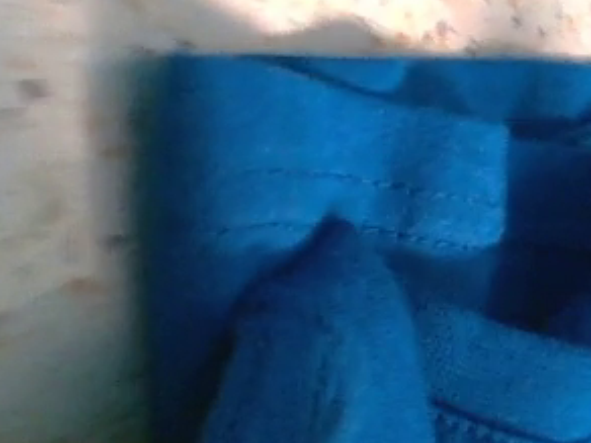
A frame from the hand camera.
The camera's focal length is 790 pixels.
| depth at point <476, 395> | 11cm |
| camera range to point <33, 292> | 8cm |
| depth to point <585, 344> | 12cm |
